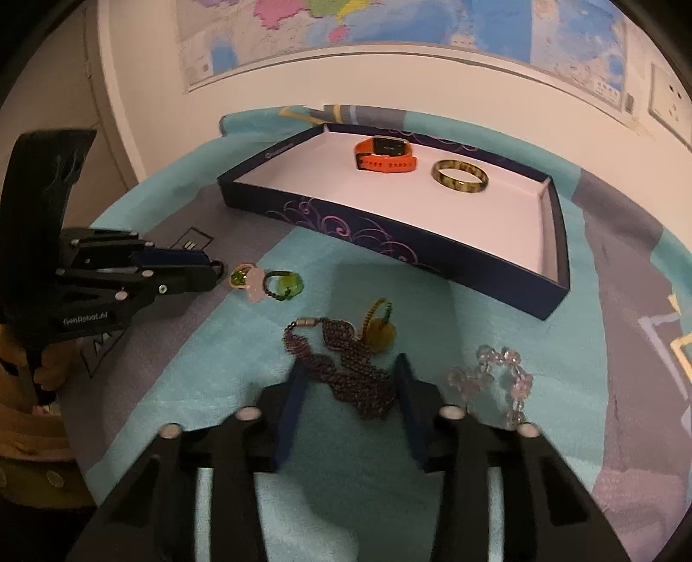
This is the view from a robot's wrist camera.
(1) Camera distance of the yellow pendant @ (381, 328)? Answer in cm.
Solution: 12.7 cm
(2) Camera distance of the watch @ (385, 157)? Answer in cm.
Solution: 23.7 cm
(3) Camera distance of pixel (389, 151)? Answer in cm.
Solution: 27.3 cm
